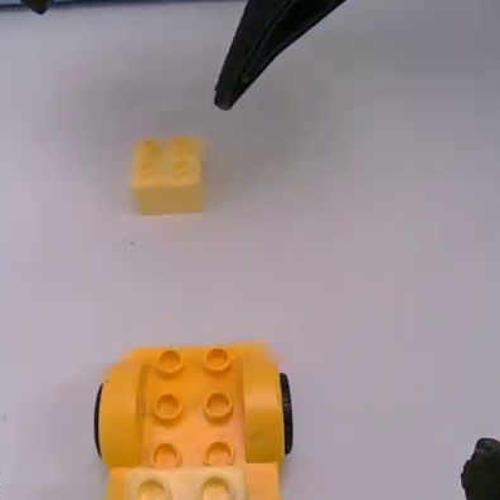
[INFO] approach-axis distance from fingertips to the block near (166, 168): 16 cm
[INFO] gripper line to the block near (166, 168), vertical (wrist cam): up by 2 cm
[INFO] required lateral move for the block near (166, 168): left
